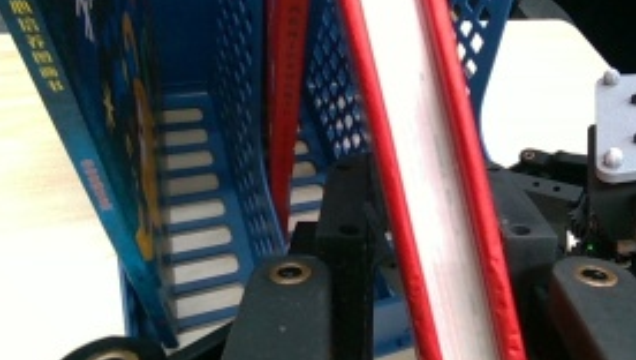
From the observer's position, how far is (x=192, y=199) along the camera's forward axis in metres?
0.39

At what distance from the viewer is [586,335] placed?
0.194 feet

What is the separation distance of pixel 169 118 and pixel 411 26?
0.38m

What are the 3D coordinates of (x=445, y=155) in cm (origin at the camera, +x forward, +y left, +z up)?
(7.6, -2.0, 0.4)

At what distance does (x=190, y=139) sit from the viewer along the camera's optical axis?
1.393ft

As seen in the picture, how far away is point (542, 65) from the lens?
59.0 centimetres

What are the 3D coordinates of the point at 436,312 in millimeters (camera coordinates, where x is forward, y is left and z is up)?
(74, -18, -20)

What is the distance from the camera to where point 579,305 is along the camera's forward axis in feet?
0.21

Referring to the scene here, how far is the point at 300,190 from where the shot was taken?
1.359 ft

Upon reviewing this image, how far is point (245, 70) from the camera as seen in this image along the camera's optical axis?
0.32m

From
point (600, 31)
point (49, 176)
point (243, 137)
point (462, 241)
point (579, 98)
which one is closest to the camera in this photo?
point (462, 241)

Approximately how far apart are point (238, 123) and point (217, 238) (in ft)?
0.28

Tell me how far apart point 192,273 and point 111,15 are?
0.20 m

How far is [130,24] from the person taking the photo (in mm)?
263

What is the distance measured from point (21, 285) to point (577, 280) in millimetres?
351

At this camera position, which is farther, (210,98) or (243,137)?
(210,98)

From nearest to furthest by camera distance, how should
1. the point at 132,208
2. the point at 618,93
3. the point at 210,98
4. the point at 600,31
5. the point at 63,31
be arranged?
the point at 63,31
the point at 618,93
the point at 132,208
the point at 210,98
the point at 600,31

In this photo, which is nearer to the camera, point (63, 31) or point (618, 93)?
point (63, 31)

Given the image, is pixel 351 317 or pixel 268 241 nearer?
pixel 351 317

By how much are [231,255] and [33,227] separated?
0.432ft

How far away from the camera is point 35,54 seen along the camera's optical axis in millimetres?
127

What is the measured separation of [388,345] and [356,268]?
11.22 inches

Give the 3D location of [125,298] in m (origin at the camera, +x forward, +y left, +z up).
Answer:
(0.255, 0.093, -0.058)
